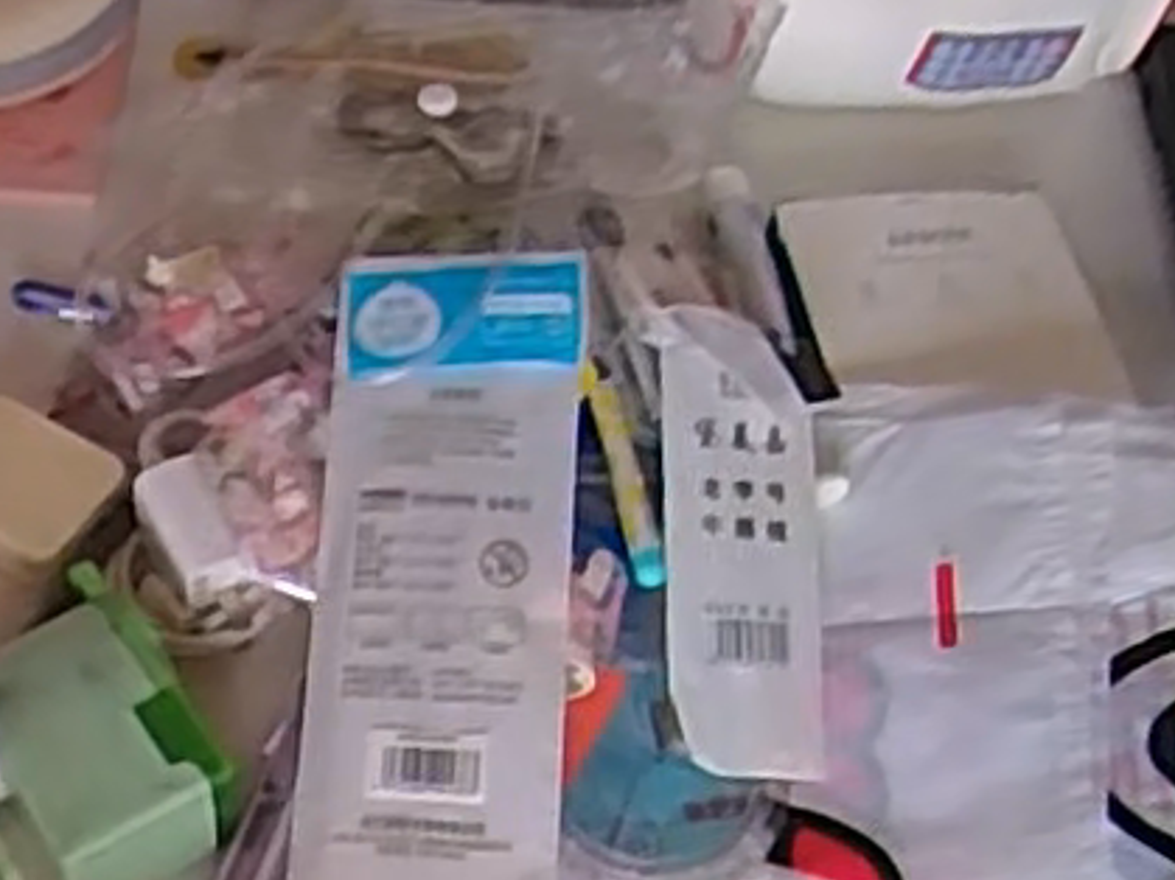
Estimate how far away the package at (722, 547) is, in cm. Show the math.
Edge pixels: (722, 313), (756, 783)
Real size ≈ 14.3 cm
Apparent size = sqrt((756 - 722)^2 + (783 - 313)^2) = 471 px
Focal length ≈ 1790 px
Distance = focal length * real size / apparent size = 1790 * 14.3 / 471 = 54.3 cm
